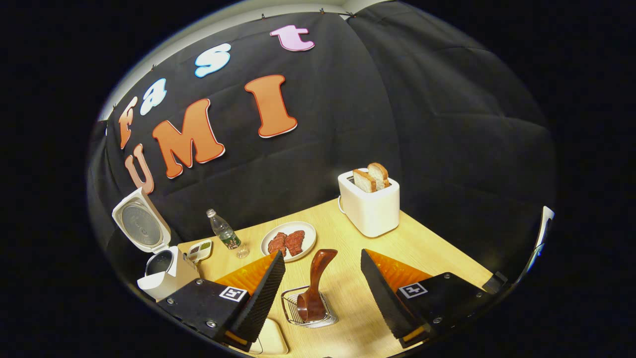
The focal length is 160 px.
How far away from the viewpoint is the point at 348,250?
0.400m

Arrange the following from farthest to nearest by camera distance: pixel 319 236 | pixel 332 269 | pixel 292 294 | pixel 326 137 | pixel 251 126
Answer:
1. pixel 326 137
2. pixel 251 126
3. pixel 319 236
4. pixel 332 269
5. pixel 292 294

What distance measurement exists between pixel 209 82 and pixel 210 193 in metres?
0.576

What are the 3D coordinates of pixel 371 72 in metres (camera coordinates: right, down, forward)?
(0.251, -0.593, 0.551)

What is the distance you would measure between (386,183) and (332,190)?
387 millimetres

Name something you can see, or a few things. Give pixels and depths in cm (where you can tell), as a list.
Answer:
- wire chopstick holder (290, 308)
- rice cooker (164, 269)
- wooden table (427, 248): 29.7 cm
- water bottle (226, 239)
- small dish (199, 250): 51.8 cm
- toaster (370, 201): 35.2 cm

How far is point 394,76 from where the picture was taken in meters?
0.497

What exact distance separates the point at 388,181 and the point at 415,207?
45.9cm

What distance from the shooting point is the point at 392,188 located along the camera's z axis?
1.148 feet

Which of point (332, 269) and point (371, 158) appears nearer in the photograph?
point (332, 269)

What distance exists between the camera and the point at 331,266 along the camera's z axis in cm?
35.8

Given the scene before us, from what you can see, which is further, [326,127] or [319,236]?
[326,127]

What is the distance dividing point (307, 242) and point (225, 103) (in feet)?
2.233

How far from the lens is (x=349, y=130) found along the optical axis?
2.096ft

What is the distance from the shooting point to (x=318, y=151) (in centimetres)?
65.8

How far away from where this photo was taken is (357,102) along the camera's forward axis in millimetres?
598

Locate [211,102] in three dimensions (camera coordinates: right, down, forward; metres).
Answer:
(-0.455, -0.386, 0.473)

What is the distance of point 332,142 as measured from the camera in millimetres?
654
